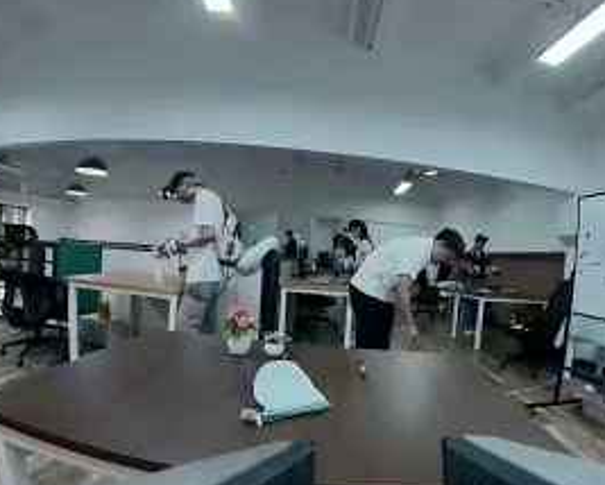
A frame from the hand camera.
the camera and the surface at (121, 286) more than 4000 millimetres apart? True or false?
false
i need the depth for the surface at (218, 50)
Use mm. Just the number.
3458
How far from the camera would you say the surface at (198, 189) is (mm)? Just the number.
2526
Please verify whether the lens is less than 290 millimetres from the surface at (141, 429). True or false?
false
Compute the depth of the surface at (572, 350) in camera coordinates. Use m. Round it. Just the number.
2.61
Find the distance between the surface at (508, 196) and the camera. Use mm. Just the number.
4582
